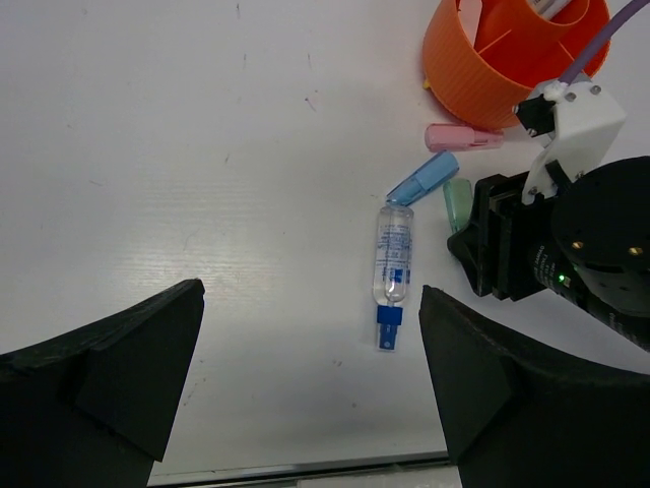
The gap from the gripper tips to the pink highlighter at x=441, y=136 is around 30.5 cm.
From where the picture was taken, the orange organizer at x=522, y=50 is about 34.2 cm away.
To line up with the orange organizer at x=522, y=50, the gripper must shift right.
